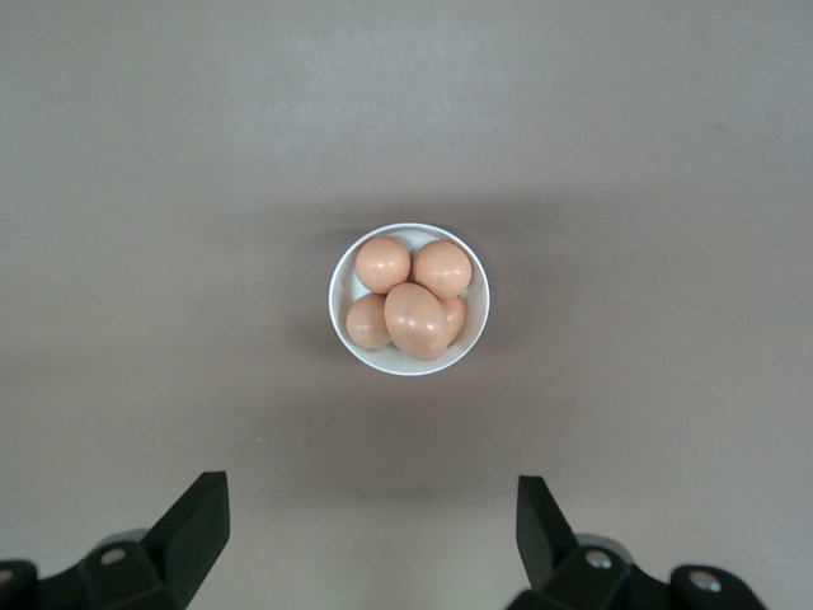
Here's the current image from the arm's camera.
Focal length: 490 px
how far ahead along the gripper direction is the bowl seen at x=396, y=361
226 mm

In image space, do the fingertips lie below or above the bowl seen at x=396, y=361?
below

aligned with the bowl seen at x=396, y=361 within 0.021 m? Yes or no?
yes

